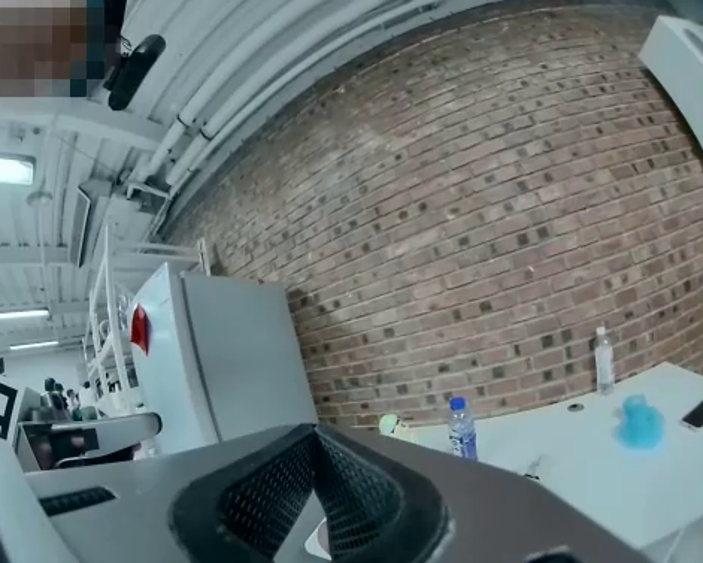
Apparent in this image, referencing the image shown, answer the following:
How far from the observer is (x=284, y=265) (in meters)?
1.088

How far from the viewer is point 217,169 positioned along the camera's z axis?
1387 mm

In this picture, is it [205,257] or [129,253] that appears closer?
[129,253]

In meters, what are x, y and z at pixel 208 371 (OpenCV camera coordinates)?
(-0.402, 0.248, 0.528)

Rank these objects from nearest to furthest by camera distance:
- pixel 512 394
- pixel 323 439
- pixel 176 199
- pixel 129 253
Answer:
pixel 323 439 → pixel 512 394 → pixel 129 253 → pixel 176 199

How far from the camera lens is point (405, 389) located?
824 mm

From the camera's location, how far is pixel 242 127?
1.282 m

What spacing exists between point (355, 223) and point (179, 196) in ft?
5.516

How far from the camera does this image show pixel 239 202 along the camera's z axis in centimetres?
125.7

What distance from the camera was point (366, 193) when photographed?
94.0cm

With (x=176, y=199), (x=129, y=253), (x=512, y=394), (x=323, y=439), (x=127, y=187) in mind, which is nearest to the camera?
(x=323, y=439)

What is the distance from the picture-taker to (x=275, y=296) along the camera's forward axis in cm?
92.5

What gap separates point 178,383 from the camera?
0.472 meters

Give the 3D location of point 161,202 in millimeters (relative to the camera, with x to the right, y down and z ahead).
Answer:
(-1564, -739, 1513)

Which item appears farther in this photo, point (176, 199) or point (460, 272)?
point (176, 199)

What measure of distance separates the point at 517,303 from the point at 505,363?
0.673 feet

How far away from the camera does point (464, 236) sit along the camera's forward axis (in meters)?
0.787

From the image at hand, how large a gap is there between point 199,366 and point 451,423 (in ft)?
2.289

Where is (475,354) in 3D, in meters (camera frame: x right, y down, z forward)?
(0.442, 0.243, 0.742)

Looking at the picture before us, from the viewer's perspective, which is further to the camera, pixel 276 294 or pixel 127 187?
pixel 127 187

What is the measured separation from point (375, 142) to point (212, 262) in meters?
1.186

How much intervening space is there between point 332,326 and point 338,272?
9.18 inches

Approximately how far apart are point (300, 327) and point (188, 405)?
617mm
